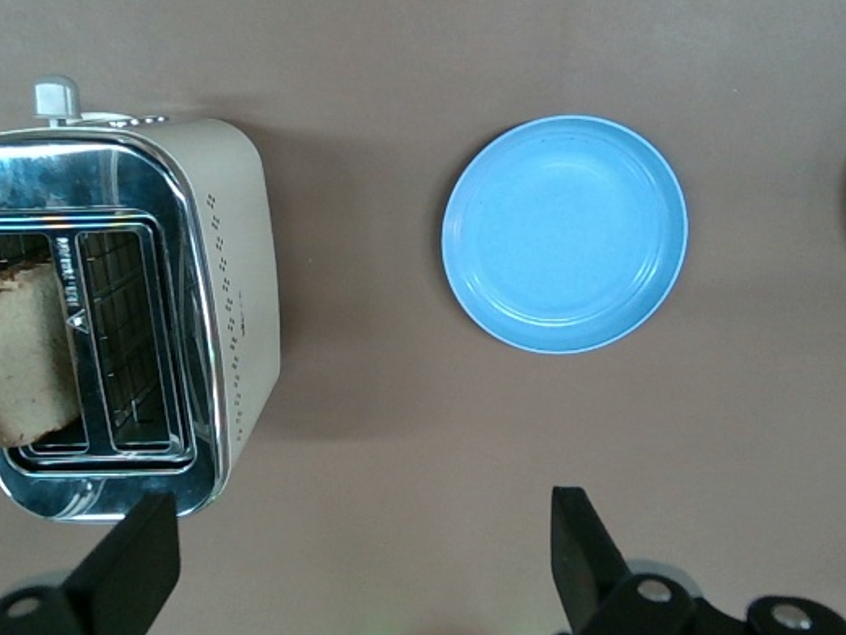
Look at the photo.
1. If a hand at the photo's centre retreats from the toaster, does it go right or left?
right
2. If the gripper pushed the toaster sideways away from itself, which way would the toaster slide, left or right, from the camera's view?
left
